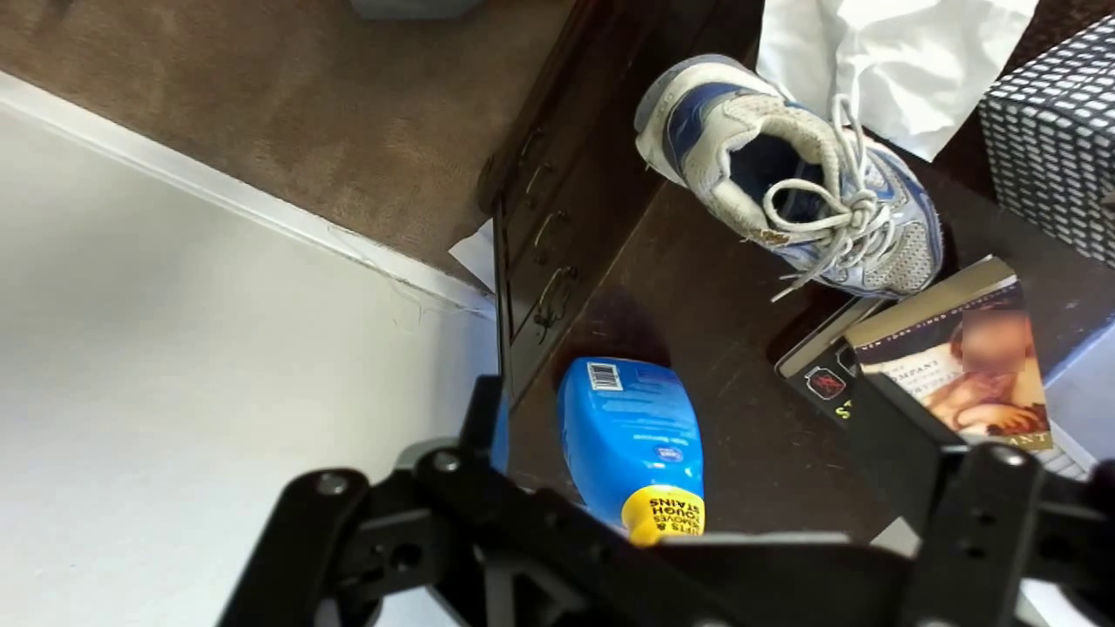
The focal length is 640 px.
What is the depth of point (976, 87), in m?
0.451
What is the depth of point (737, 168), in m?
0.405
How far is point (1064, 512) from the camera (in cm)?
11.1
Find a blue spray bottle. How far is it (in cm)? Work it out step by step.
Location: (632, 434)
Edges: (565, 458), (700, 438)
Apparent size = sqrt((700 - 565)^2 + (458 - 438)^2) = 136 px
Physical size ≈ 10.9 cm
Depth = focal length * physical size / apparent size = 640 * 10.9 / 136 = 51.3 cm
